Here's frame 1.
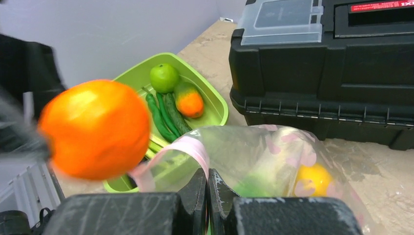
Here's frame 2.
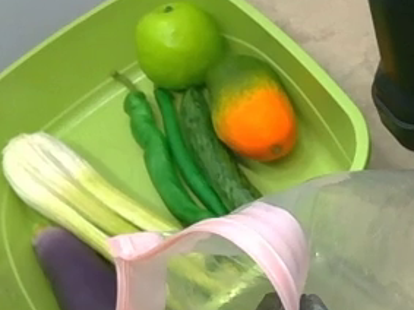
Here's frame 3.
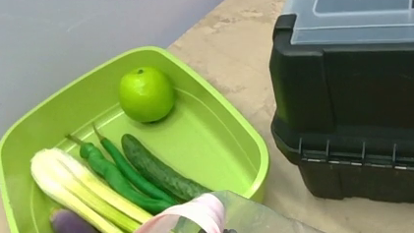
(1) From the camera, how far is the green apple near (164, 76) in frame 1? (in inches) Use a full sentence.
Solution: From the lens, the green apple near (164, 76) in frame 1 is about 21.8 inches away.
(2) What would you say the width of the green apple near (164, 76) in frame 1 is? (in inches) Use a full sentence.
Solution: The width of the green apple near (164, 76) in frame 1 is 3.1 inches.
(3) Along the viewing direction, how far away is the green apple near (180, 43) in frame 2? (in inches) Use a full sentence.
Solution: The green apple near (180, 43) in frame 2 has a depth from the camera of 22.1 inches.
